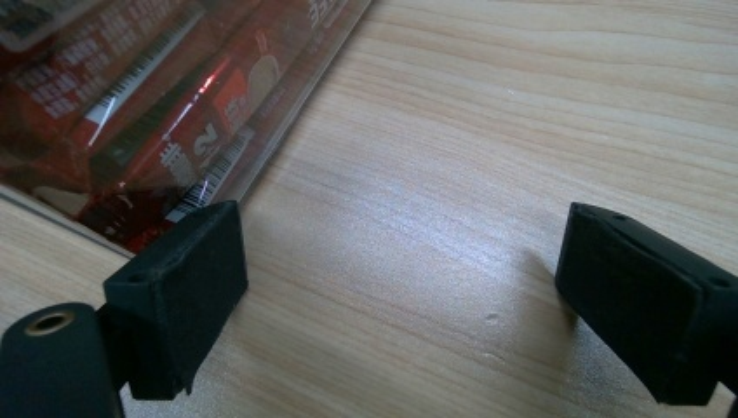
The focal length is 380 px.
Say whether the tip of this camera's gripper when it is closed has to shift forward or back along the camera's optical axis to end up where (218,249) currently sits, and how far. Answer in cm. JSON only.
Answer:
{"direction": "back", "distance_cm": 3.3}

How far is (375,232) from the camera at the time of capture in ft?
0.368

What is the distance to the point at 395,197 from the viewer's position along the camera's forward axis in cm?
11.7

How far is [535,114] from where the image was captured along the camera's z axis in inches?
5.11

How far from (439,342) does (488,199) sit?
4.6cm

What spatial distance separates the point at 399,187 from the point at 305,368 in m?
0.058

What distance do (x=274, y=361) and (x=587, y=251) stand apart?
0.261 ft

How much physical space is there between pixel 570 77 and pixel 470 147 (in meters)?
0.049

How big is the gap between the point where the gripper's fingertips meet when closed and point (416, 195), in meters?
0.013

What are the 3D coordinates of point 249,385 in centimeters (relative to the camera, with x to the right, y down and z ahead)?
(-3.0, 4.4, 9.5)

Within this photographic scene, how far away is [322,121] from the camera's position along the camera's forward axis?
0.130 meters

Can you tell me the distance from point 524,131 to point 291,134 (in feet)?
0.258

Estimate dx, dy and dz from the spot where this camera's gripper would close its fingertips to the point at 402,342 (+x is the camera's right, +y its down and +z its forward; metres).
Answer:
(0.000, 0.028, -0.014)

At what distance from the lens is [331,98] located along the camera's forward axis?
0.442 feet

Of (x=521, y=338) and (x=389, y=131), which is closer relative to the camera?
(x=521, y=338)

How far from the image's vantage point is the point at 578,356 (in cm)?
9.7

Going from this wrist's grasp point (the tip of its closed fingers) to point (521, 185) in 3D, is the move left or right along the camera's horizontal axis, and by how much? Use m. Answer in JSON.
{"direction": "right", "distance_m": 0.039}

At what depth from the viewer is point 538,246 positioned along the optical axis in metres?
0.110

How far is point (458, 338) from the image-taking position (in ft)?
0.325

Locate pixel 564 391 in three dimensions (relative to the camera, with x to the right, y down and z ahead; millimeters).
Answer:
(49, 45, 94)

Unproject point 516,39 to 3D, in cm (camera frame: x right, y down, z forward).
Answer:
(5.7, -6.6, 14.6)

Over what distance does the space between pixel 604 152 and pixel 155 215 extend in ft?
0.434

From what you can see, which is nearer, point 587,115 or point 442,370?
point 442,370

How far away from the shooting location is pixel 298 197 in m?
0.117
